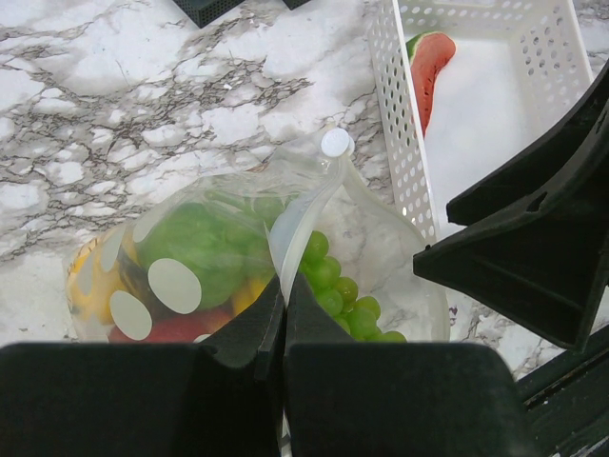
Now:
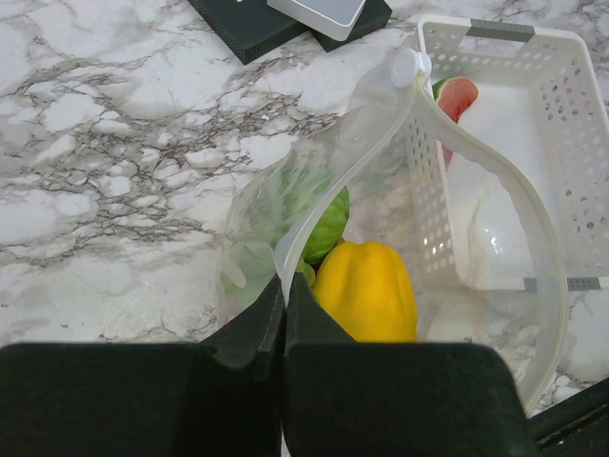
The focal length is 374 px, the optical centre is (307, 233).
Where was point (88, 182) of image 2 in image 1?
[34, 170]
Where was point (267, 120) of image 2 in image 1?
[230, 90]
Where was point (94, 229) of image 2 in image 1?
[47, 223]
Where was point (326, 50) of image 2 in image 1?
[290, 8]
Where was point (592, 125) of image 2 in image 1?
[574, 78]
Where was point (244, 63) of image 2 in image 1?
[199, 26]
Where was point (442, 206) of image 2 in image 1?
[421, 174]
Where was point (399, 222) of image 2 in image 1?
[377, 193]
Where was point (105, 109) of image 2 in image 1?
[45, 85]
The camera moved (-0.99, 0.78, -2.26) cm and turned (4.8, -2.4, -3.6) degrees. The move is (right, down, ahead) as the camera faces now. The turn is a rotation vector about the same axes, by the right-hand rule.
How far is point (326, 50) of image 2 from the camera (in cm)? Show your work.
In image 1: (290, 8)
Lens distortion: small
Corrected for the turn = (290, 8) rotated by (-4.8, 2.4, 3.6) degrees = (319, 49)
Disparity in x = 319 − 326 = -7 px, too small to triangulate
Depth ≈ 46.2 cm
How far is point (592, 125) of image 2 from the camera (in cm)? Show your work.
In image 1: (574, 78)
Lens distortion: small
Corrected for the turn = (574, 78) rotated by (-4.8, 2.4, 3.6) degrees = (598, 127)
Disparity in x = 598 − 592 = 6 px, too small to triangulate
Depth ≈ 41.2 cm
